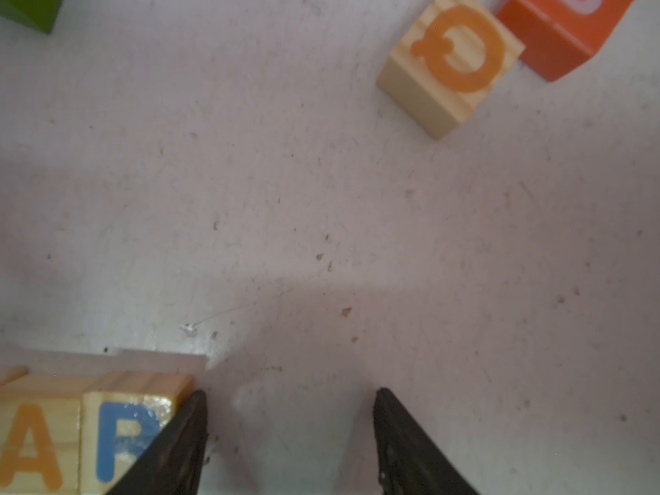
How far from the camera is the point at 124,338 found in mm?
91

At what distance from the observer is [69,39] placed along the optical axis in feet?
0.287

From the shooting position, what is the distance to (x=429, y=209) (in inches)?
4.12

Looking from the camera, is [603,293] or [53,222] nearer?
[53,222]

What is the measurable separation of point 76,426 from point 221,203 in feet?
0.268

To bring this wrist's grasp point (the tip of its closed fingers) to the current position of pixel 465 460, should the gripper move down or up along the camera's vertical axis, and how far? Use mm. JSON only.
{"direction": "down", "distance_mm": 21}

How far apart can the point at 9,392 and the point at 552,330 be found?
18.5 centimetres

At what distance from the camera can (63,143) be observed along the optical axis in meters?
0.088

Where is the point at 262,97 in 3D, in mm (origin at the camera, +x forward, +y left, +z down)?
(97, 24, -50)

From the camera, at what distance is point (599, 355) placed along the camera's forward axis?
113mm

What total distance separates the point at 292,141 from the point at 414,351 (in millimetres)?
83

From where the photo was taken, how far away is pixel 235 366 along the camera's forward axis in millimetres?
96

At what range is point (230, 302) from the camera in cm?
9.6

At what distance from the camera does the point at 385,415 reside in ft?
0.283

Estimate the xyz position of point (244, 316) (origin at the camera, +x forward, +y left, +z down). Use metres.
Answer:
(0.097, 0.031, 0.023)

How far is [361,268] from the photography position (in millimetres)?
102

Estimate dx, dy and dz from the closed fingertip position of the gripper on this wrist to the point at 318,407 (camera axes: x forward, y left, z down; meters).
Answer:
(0.006, -0.007, 0.003)

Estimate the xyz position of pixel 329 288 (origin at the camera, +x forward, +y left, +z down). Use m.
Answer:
(0.100, 0.001, 0.014)

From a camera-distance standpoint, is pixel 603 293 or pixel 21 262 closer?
pixel 21 262

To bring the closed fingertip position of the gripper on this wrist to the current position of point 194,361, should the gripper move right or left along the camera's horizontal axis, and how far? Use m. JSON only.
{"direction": "left", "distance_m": 0.037}

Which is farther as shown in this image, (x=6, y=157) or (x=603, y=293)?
(x=603, y=293)

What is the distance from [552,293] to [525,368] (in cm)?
2.7

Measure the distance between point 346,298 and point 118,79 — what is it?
0.110 m

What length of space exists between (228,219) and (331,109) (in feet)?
0.171

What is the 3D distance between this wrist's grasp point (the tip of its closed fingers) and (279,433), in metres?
0.015
